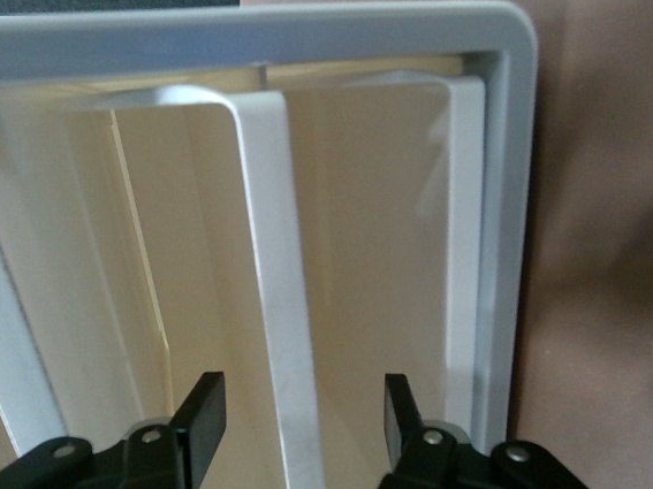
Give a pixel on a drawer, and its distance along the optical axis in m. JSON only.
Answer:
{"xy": [275, 307], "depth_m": 0.118}

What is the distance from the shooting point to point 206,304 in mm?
495

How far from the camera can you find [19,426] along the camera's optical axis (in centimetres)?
11.7

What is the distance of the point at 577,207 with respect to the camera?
0.447 ft

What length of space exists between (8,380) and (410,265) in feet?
0.489

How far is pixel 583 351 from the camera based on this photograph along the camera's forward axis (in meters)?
0.142

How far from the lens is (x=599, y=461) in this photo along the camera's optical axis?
14.3 centimetres

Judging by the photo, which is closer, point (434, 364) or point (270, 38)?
point (270, 38)

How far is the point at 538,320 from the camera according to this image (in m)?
0.159

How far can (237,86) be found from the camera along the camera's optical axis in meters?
0.108

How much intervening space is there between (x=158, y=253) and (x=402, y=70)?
0.391m

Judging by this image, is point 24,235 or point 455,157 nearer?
point 24,235

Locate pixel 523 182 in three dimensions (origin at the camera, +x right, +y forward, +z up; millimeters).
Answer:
(65, 147, 21)

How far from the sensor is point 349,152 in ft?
0.850

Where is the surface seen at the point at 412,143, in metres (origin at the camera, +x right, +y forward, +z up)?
(0.034, 0.175, 0.040)

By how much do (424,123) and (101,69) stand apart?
0.346ft

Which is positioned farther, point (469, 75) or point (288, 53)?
point (469, 75)

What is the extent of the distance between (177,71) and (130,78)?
0.45 inches
